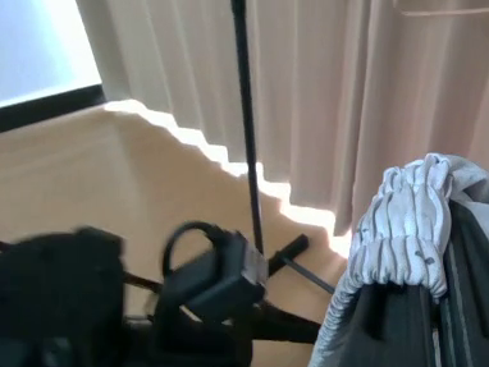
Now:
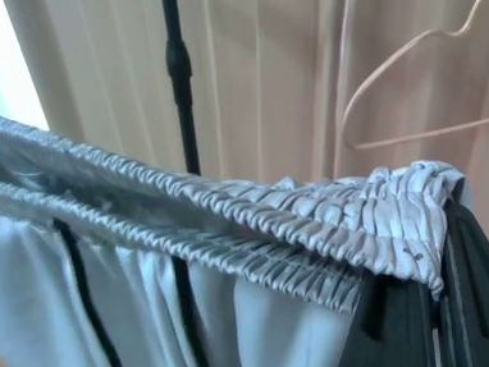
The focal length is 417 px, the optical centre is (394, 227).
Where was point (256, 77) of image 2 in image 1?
out of view
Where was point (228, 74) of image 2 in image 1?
out of view
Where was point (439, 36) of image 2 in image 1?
out of view
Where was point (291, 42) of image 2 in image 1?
out of view
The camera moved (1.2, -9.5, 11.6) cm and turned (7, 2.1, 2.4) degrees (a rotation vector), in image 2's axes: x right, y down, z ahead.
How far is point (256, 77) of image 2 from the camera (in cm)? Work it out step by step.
In image 1: out of view, so can't triangulate
Depth by eye: about 78.1 cm
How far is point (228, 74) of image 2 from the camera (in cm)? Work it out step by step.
In image 1: out of view, so can't triangulate
Depth by eye: about 82.6 cm
